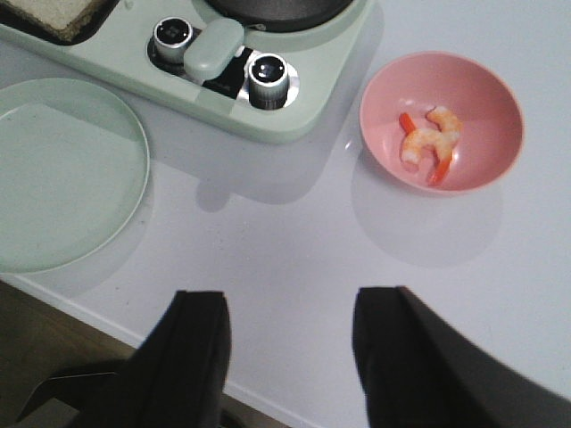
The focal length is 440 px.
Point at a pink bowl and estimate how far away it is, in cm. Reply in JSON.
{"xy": [423, 80], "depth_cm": 39.9}
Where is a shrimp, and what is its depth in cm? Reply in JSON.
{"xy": [442, 140], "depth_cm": 39.6}
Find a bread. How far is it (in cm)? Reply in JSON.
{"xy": [62, 18], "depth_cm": 36.8}
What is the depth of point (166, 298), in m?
0.366
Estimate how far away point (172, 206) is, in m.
0.392
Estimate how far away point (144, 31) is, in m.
0.381
